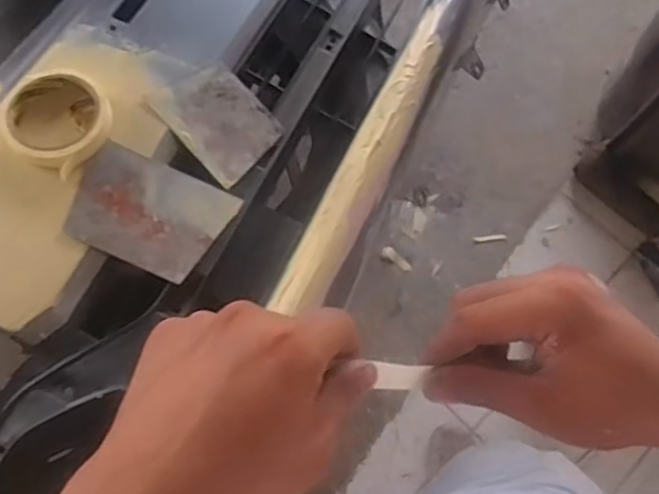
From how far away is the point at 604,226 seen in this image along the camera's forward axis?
171.6cm

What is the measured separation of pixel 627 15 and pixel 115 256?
1.80 metres

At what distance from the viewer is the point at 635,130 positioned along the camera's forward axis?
5.288ft

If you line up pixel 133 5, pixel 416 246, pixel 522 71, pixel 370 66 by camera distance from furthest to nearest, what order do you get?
pixel 522 71, pixel 416 246, pixel 370 66, pixel 133 5

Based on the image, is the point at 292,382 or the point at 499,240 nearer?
the point at 292,382

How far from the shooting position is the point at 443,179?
1.69 meters

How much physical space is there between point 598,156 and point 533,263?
0.33 metres

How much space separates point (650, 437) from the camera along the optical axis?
0.29 metres

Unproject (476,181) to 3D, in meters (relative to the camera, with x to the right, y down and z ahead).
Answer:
(0.391, -0.175, 1.707)

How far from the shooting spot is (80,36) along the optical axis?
2.161 ft

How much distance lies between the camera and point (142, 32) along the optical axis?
66.3cm

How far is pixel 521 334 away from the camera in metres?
0.30

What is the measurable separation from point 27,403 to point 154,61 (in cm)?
34.5

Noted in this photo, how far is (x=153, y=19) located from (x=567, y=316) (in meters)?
0.55

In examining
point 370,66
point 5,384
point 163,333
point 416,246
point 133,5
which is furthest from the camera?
point 416,246

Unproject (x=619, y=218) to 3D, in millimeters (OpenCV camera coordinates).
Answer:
(768, -76, 1699)

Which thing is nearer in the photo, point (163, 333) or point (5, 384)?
point (163, 333)

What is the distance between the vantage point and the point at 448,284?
5.239ft

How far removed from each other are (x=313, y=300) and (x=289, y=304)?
0.072 ft

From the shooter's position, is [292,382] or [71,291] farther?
[71,291]

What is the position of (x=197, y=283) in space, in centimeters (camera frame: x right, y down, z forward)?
(-12.2, 3.4, 59.1)

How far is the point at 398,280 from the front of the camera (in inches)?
62.27

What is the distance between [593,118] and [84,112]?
1552 mm
